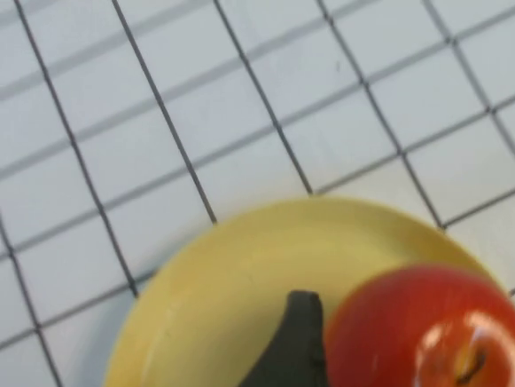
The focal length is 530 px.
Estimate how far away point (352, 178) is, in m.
0.263
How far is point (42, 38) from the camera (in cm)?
29.4
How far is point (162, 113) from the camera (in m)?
0.279
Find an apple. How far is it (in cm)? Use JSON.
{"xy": [428, 345], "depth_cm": 15.0}
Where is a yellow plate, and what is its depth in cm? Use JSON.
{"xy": [206, 319], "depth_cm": 24.9}
